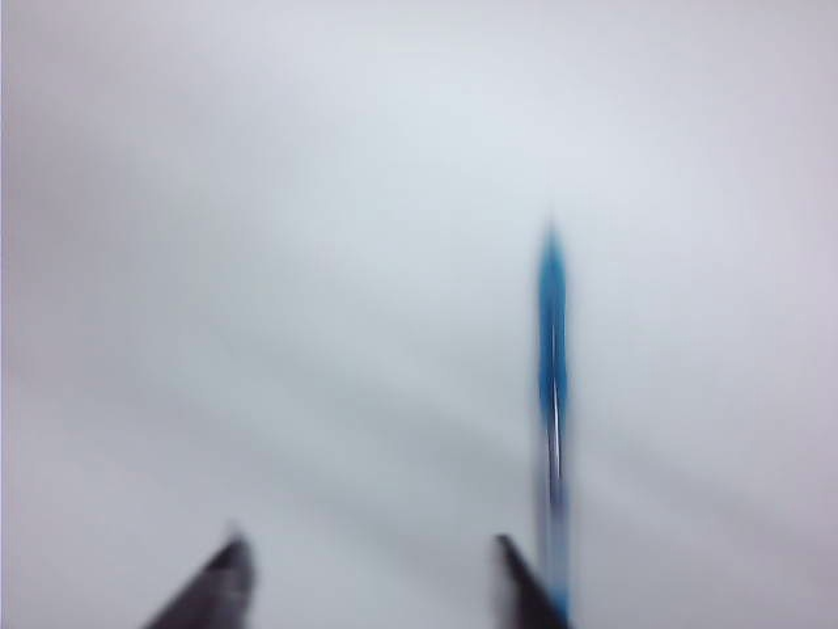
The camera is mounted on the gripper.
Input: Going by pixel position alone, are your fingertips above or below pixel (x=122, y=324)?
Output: below
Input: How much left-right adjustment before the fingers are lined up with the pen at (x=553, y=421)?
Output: 53 mm to the right
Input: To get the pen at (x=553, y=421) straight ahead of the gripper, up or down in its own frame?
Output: down
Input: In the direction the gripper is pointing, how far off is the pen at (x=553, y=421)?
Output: 105 mm
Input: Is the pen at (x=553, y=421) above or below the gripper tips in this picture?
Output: above
